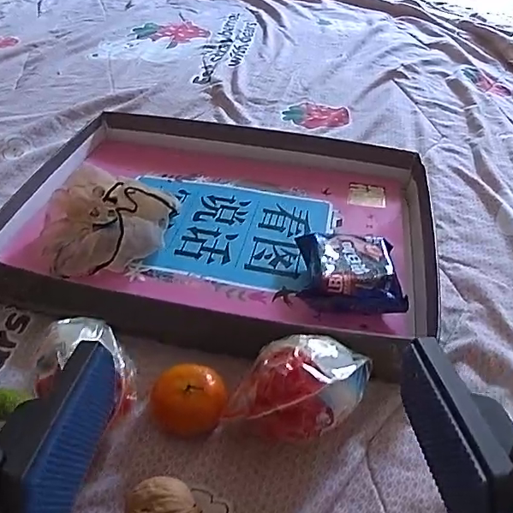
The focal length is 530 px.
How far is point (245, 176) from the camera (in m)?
0.45
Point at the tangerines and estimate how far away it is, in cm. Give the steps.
Location: (187, 399)
Endpoints: (151, 391), (226, 410)
Apparent size = sqrt((226 - 151)^2 + (410 - 391)^2) = 77 px
Actual size: about 3.8 cm
Depth = focal length * actual size / apparent size = 530 * 3.8 / 77 = 26.2 cm
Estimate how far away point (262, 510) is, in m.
0.22
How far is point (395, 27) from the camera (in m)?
0.79
